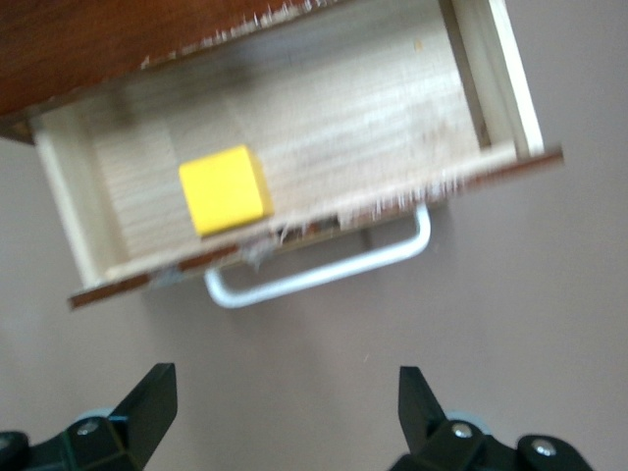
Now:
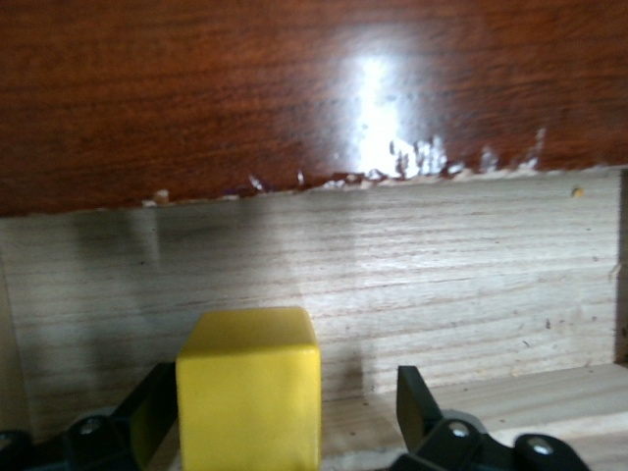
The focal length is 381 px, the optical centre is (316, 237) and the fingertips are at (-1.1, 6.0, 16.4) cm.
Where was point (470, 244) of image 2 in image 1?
[354, 95]
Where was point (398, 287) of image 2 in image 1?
[316, 133]
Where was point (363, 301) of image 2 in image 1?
[296, 146]
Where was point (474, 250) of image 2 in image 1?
[358, 98]
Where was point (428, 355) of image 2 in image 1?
[346, 172]
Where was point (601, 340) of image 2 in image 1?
[466, 139]
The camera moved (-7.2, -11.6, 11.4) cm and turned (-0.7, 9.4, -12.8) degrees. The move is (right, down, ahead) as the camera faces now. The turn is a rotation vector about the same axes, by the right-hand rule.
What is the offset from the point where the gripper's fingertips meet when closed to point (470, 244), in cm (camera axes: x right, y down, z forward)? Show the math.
Same point in image 1: (354, 95)
Lens distortion: small
Corrected for the turn = (354, 95) rotated by (0.7, -9.4, 12.8) degrees = (323, 96)
Disparity in y = 96 - 244 = -148 px
Pixels from centre = 96 - 237 = -141 px
Depth = (focal length * move down - pixels from centre * move ahead) / disparity = (381 * (-11.6) - (-141) * 11.4) / (-148) = (-4419.6 - (-1607.4)) / (-148) = -2812.2 / (-148) = 19.0 cm
Right of the camera = (x - centre x) * depth / focal length = (470 - 316) * 19.0 / 381 = 7.7 cm
Down from the camera = (y - centre y) * depth / focal length = (244 - 237) * 19.0 / 381 = 0.3 cm
Offset = (right, down, depth) - fingertips = (7.7, 0.3, 19.0) - (-1.1, 6.0, 16.4) = (8.8, -5.7, 2.6) cm
Would the fingertips close on that exact spot? no
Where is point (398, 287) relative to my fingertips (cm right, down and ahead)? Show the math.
Same point in image 1: (316, 133)
Lens distortion: small
Corrected for the turn = (316, 133) rotated by (0.7, -9.4, 12.8) degrees = (277, 123)
Disparity in y = 123 - 287 = -164 px
Pixels from centre = 123 - 237 = -114 px
Depth = (focal length * move down - pixels from centre * move ahead) / disparity = (381 * (-11.6) - (-114) * 11.4) / (-164) = (-4419.6 - (-1299.6)) / (-164) = -3120 / (-164) = 19.0 cm
Right of the camera = (x - centre x) * depth / focal length = (398 - 316) * 19.0 / 381 = 4.1 cm
Down from the camera = (y - centre y) * depth / focal length = (287 - 237) * 19.0 / 381 = 2.5 cm
Offset = (right, down, depth) - fingertips = (4.1, 2.5, 19.0) - (-1.1, 6.0, 16.4) = (5.2, -3.5, 2.6) cm
Would the fingertips close on that exact spot? no
